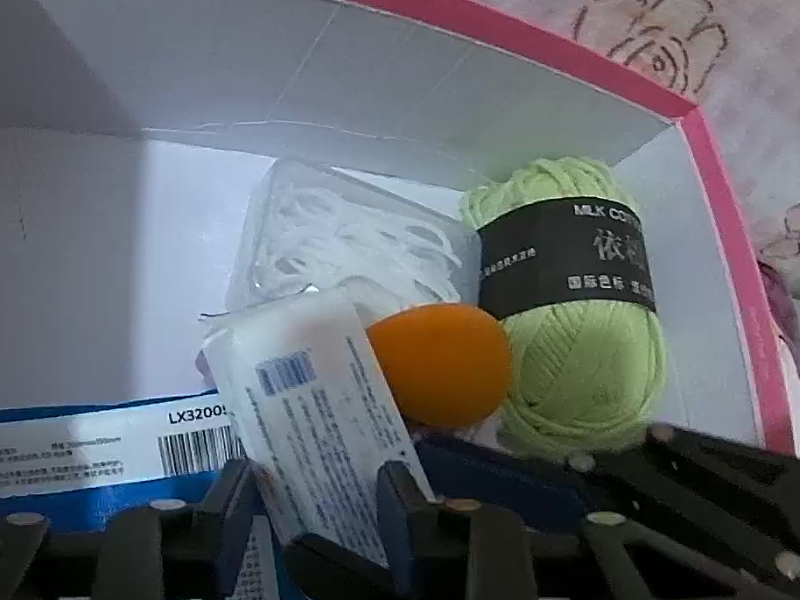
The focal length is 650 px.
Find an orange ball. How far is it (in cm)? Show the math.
Pixel: (445, 358)
Edge pixels: (424, 306), (473, 423)
Span in the image = sqrt((473 - 424)^2 + (423 - 306)^2) = 127 px
Physical span ≈ 4.2 cm
Depth = focal length * physical span / span in the image = 650 * 4.2 / 127 = 21.5 cm
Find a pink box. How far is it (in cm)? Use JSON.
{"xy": [76, 86], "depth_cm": 21.1}
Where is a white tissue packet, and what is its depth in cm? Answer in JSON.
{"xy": [295, 370], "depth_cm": 16.6}
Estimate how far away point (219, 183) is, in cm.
25.4
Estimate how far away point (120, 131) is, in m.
0.241
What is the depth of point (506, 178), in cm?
28.0
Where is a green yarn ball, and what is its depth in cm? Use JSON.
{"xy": [587, 363], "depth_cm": 22.0}
